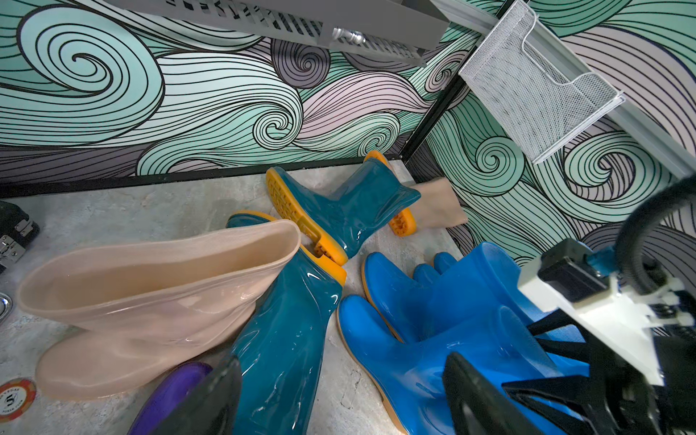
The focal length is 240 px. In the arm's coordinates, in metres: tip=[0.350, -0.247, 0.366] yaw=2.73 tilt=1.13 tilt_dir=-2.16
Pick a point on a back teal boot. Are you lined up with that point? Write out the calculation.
Back teal boot: pixel (349, 211)
Where the gripper would land if it went straight down: (263, 397)
Offset right in the picture ≈ 0.123 m
Offset up in the picture ≈ 0.314 m
Picture right, in the arm's axes = (cos(yaw), sin(yaw)) = (cos(2.73), sin(2.73)) = (-0.916, 0.400)
Picture up, in the arm's axes = (-sin(yaw), cos(yaw)) = (-0.400, -0.916)
Move = offset right · picture right + offset up · picture up = 0.123 · (-0.916, 0.400) + 0.314 · (-0.400, -0.916) = (-0.238, -0.238) m
Target = tip + move = (0.350, -0.247) + (-0.238, -0.238) = (0.112, -0.485) m
Length of the move = √((-0.238)² + (-0.238)²) = 0.337 m
Lined up (within 0.02 m)? 0.337 ≥ 0.02, so no
